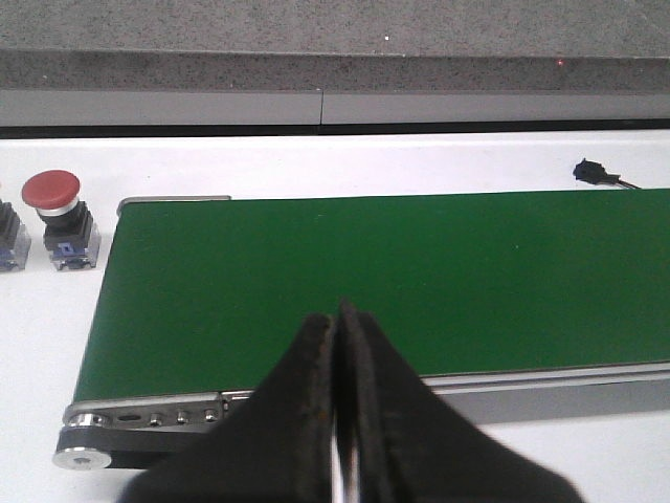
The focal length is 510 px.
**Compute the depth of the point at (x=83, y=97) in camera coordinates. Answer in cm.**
50.0 centimeters

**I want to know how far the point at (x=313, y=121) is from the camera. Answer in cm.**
55.4 centimeters

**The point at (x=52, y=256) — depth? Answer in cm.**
39.5 centimeters

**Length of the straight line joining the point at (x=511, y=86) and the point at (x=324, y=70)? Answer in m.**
0.197 meters

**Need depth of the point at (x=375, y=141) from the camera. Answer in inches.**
21.9 inches

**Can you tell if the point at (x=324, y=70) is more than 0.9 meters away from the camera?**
No

